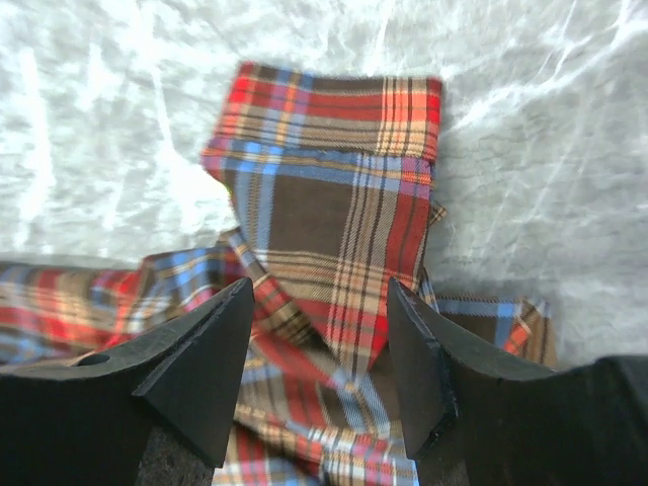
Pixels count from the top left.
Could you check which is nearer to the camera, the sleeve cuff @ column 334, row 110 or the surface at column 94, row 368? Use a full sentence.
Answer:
Depth-wise, of the sleeve cuff @ column 334, row 110 and the surface at column 94, row 368, the nearer is the surface at column 94, row 368.
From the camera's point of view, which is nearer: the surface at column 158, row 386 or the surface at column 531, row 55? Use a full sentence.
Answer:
The nearer to the camera, of the surface at column 158, row 386 and the surface at column 531, row 55, is the surface at column 158, row 386.
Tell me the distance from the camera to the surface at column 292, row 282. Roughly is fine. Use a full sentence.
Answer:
The depth of the surface at column 292, row 282 is 20 cm.
